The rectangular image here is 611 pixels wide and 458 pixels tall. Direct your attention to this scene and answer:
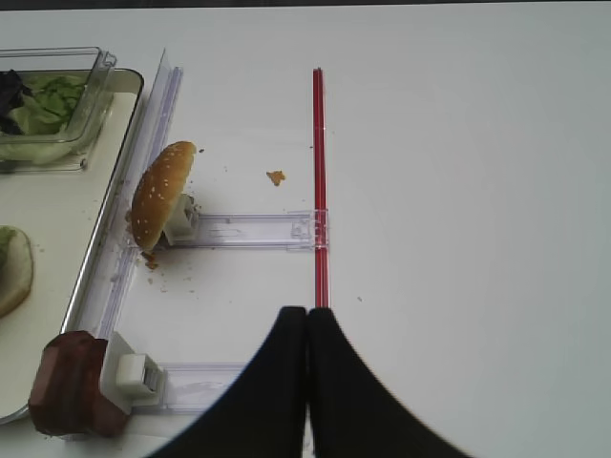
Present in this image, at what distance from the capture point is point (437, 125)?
0.485 metres

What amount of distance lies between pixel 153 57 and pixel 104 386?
0.413 meters

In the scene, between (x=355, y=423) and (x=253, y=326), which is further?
(x=253, y=326)

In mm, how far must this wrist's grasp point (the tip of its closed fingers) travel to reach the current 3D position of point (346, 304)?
252

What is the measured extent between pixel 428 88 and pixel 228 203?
0.261 meters

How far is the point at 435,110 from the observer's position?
19.64 inches

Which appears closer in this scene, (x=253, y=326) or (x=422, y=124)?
(x=253, y=326)

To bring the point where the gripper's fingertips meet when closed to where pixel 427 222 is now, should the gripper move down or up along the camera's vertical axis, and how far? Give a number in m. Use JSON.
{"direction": "up", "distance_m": 0.026}

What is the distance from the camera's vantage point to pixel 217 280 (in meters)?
0.381

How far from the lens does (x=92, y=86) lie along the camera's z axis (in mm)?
477

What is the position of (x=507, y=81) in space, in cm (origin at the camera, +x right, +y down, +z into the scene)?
(22.2, -14.9, 52.4)

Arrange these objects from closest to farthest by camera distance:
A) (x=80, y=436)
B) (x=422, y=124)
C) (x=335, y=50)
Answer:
(x=80, y=436)
(x=422, y=124)
(x=335, y=50)

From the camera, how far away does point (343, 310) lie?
36.3cm

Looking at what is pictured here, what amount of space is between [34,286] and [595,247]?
46.1 centimetres

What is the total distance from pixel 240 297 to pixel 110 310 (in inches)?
3.97

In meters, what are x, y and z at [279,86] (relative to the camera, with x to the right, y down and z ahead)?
(-0.033, -0.145, 0.528)

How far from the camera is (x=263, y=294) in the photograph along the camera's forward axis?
373mm

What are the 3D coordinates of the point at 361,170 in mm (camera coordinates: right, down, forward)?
(51, -43, 450)

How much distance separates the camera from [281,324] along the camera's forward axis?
0.104m

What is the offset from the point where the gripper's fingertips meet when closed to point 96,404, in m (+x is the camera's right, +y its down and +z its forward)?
(-0.123, 0.078, 0.156)

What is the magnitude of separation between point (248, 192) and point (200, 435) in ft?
1.234

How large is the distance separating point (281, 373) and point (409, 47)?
55.0 cm

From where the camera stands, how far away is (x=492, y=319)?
35.7 centimetres

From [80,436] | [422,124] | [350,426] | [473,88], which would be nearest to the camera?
[350,426]

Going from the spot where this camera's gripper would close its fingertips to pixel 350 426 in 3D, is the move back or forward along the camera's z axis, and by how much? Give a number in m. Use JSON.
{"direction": "back", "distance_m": 0.051}

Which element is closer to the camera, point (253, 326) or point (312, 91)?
point (253, 326)

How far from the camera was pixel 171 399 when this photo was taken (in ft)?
1.067
